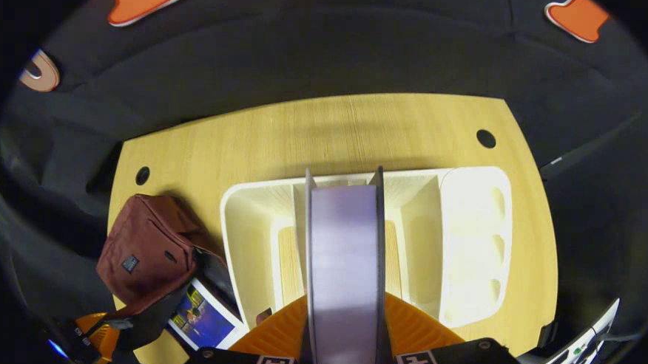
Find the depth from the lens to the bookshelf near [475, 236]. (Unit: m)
~0.250 metres.
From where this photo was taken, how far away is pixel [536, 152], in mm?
~572 millimetres.
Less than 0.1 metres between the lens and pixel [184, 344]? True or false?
False.
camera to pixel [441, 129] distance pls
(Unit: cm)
~47.0 centimetres.
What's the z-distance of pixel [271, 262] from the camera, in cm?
~39.6 centimetres.
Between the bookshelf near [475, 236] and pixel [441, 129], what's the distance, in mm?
~313 millimetres.
